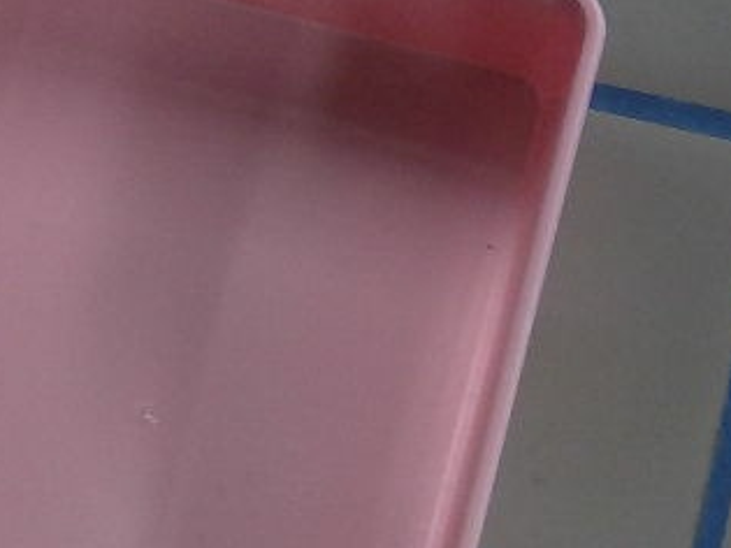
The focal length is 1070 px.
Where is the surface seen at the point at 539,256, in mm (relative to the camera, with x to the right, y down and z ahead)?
(47, -5, 287)

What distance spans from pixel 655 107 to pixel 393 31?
0.100 metres

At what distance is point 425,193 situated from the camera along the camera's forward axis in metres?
0.393

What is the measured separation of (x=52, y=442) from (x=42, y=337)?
0.127ft

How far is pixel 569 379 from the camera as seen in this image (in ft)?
1.277

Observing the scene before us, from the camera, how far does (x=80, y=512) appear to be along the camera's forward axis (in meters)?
0.410

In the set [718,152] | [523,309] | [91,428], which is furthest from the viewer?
[91,428]

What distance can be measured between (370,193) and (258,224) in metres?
0.043

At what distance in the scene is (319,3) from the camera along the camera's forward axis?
0.371 metres

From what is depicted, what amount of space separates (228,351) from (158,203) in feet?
0.201

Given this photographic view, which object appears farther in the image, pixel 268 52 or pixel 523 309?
pixel 268 52

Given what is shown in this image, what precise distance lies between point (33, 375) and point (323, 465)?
0.114 meters

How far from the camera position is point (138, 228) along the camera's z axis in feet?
1.332

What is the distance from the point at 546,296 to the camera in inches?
15.36

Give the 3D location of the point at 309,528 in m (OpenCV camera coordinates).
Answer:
(-0.020, 0.093, 0.400)

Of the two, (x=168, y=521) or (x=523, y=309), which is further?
(x=168, y=521)

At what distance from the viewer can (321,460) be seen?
1.309 feet

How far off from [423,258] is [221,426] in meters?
0.097

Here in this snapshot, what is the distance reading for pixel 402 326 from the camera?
0.395 metres

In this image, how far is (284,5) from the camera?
38.7 centimetres

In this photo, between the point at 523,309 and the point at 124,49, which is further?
the point at 124,49

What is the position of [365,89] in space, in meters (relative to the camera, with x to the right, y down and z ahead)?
(0.000, -0.068, 0.395)

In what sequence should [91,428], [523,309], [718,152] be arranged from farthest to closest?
[91,428] → [718,152] → [523,309]
